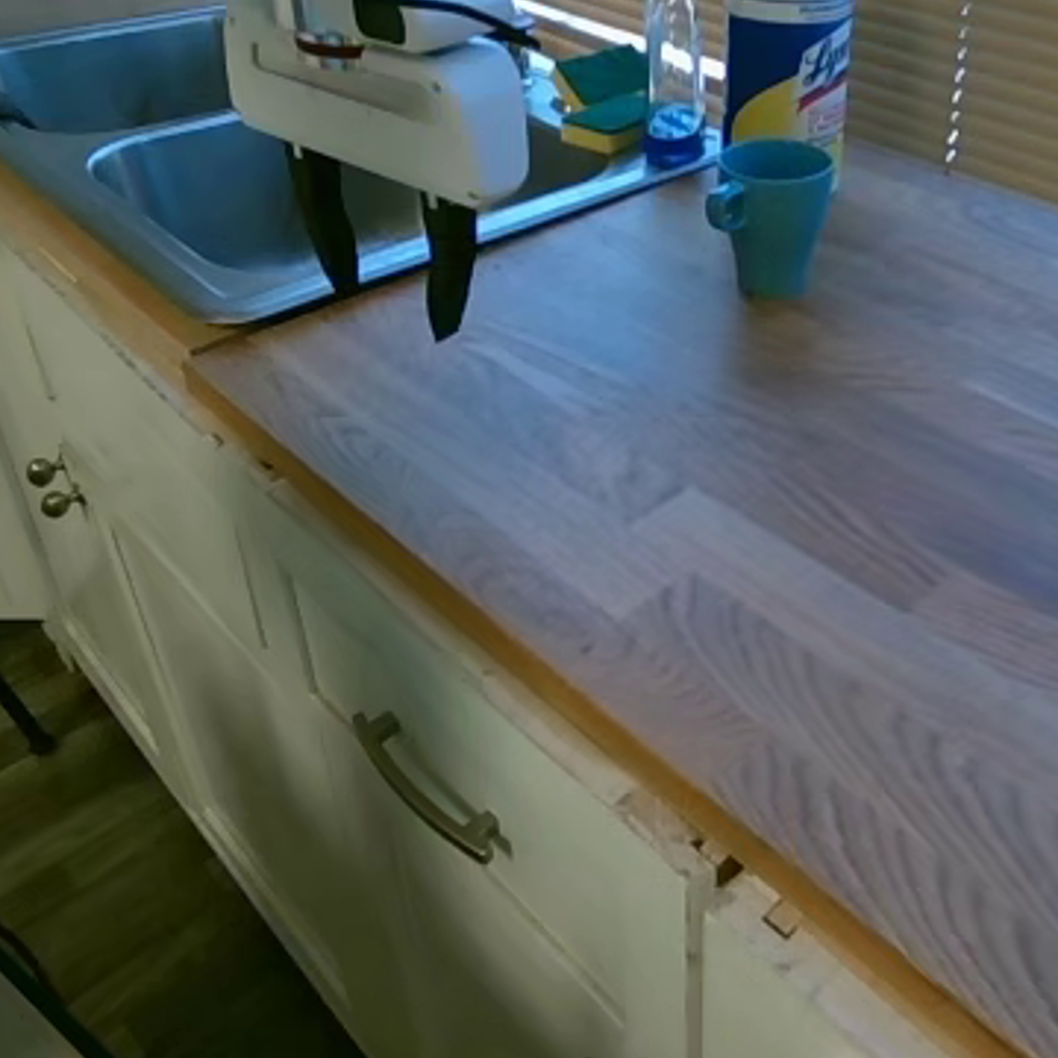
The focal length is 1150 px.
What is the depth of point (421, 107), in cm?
56.6
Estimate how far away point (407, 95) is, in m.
0.57
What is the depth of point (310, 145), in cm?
64.2
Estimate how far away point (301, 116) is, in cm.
62.3
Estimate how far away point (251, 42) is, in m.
0.62
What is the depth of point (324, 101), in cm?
60.5
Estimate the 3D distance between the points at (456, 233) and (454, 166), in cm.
5.7
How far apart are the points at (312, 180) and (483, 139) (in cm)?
15.5
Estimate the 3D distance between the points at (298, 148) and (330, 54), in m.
0.10
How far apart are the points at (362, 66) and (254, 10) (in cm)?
8.4
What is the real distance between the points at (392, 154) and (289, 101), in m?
0.08
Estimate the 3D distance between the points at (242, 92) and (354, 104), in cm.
9.7
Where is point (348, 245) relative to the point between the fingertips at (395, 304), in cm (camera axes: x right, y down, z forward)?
-3.0, -3.5, 0.7
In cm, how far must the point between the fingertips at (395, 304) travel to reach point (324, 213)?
6.5
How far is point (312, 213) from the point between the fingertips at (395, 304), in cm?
7.0
